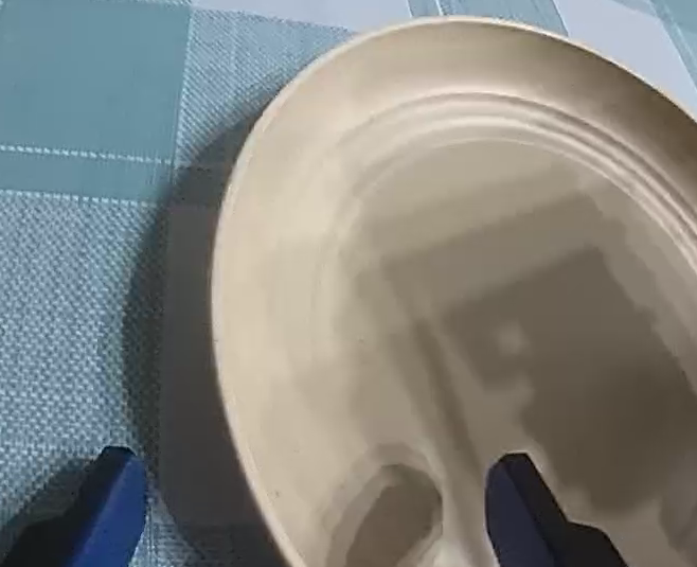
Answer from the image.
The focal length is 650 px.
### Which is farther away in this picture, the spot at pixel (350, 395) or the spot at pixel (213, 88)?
The spot at pixel (213, 88).

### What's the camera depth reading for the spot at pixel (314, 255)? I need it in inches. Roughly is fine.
6 inches.

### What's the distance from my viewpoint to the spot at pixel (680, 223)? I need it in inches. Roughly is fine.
8 inches.

